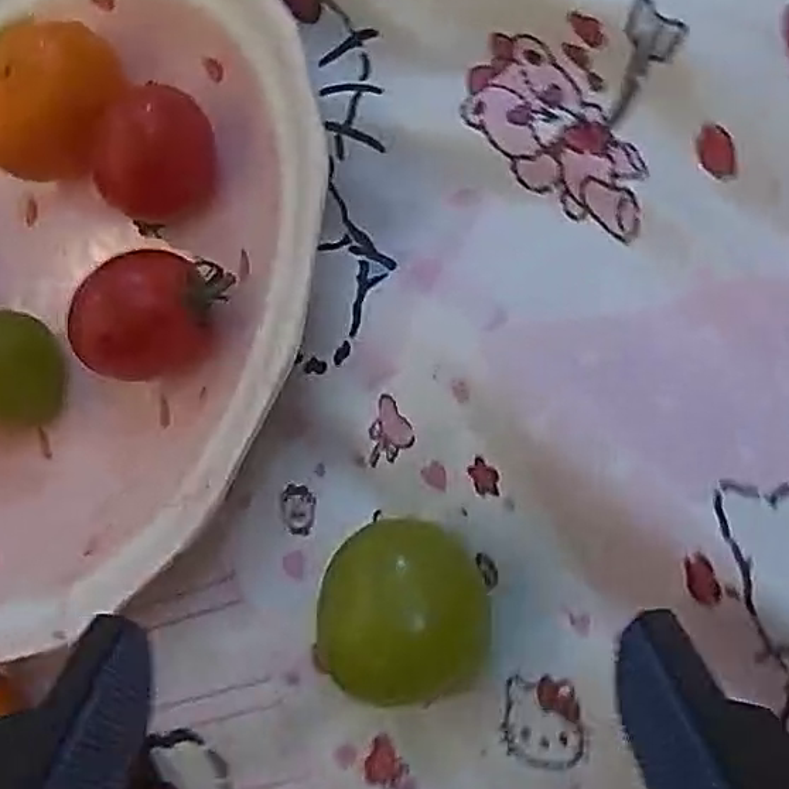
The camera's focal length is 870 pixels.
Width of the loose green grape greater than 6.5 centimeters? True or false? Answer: false
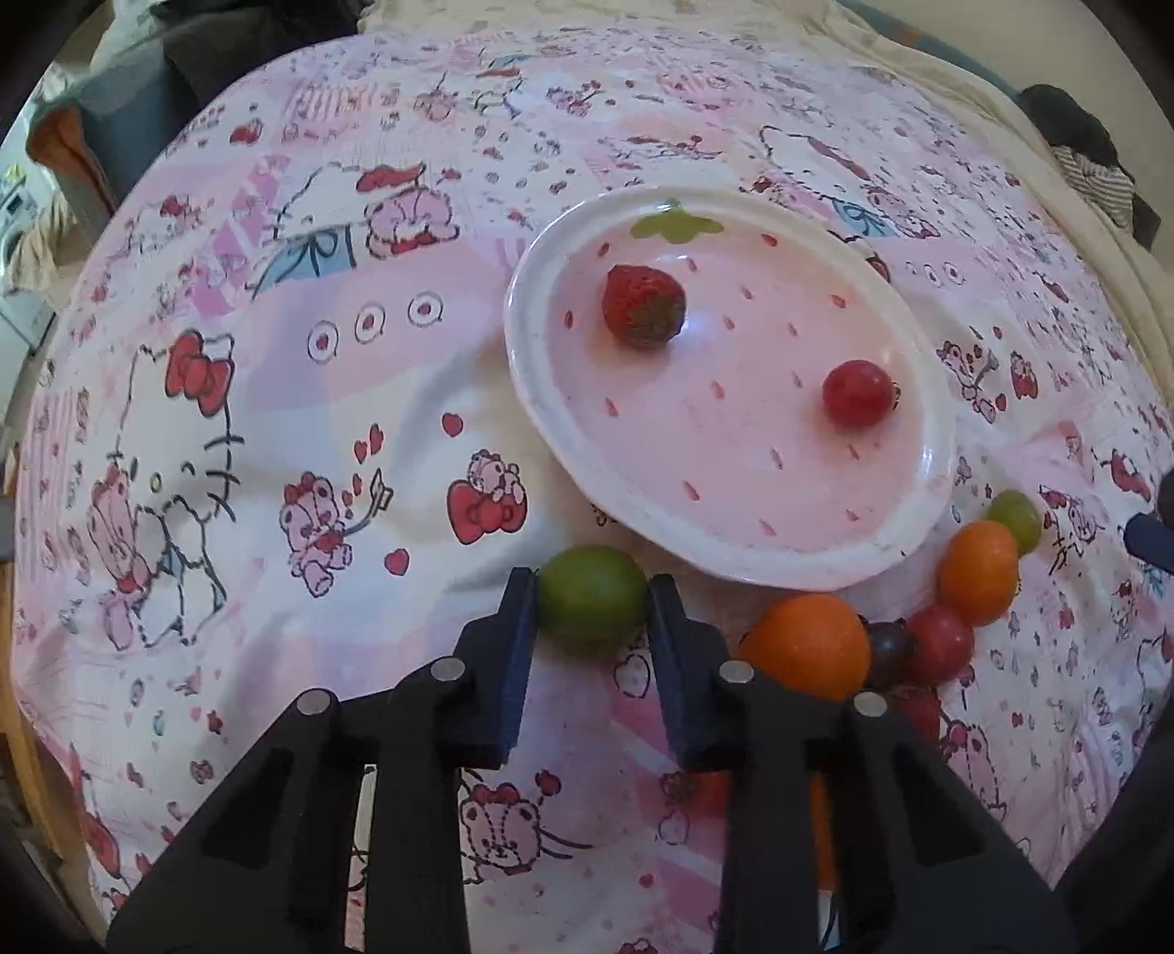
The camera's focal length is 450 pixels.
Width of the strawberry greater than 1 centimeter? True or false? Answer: true
